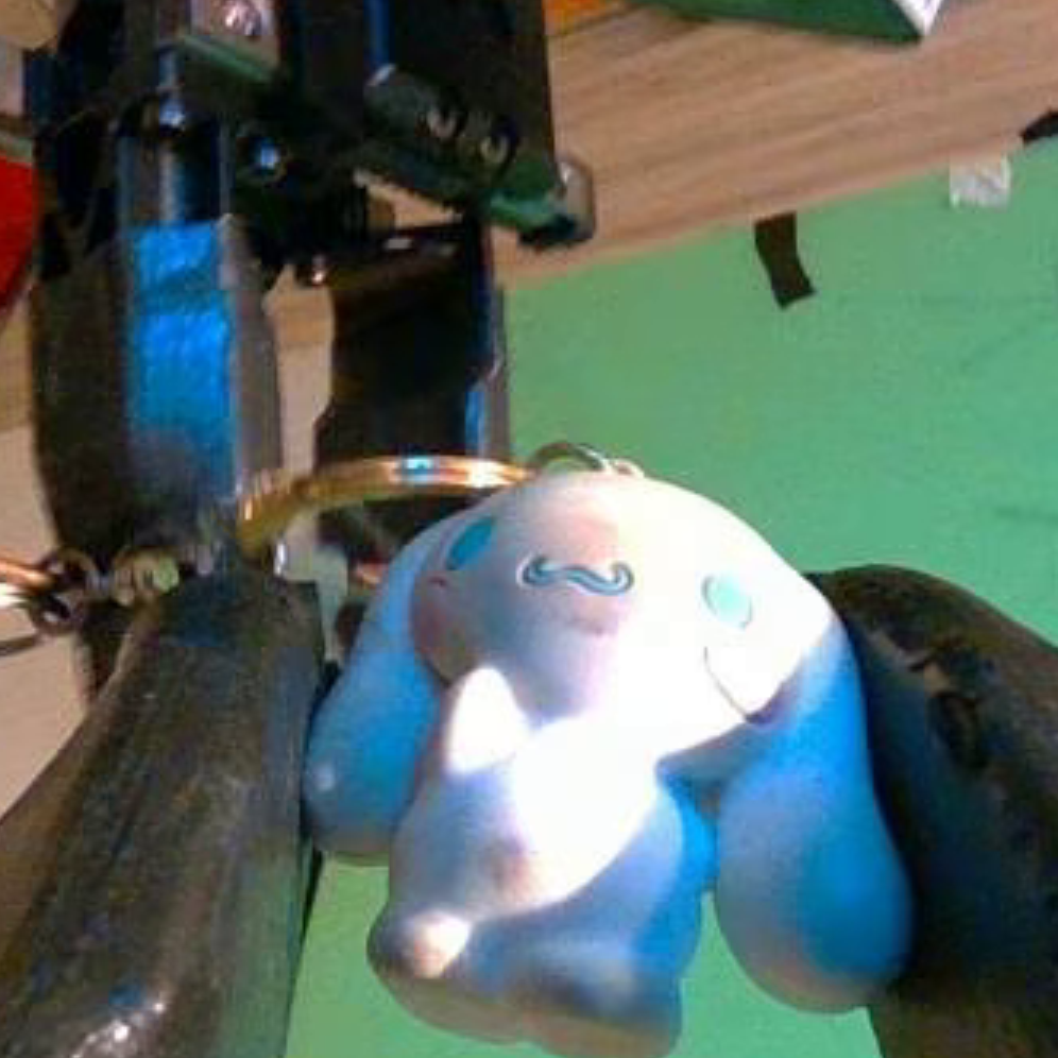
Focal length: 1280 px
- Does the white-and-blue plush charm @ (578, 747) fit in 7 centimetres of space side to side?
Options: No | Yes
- Yes
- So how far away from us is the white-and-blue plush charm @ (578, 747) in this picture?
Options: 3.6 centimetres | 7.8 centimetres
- 7.8 centimetres
